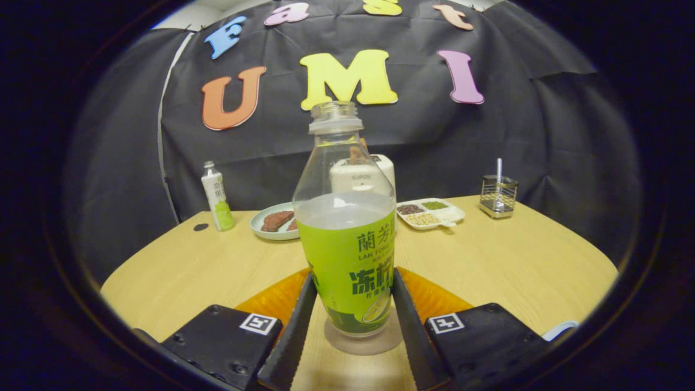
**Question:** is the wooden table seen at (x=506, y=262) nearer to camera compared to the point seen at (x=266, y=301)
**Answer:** no

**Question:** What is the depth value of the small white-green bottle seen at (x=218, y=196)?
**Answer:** roughly 43.9 cm

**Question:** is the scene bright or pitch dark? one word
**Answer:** Bright

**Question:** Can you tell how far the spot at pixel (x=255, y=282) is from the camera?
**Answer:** roughly 25.8 cm

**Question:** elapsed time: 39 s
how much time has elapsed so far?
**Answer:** 39 s elapsed

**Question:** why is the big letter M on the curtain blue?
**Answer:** It isn't blue, the M is yellow.

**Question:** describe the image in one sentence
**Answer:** A fisheye view of a two-jaw gripper at a clear bottle with a green label on a light wooden table, with food dishes, a smaller bottle and a wire holder behind it and colourful letters on a black curtain.

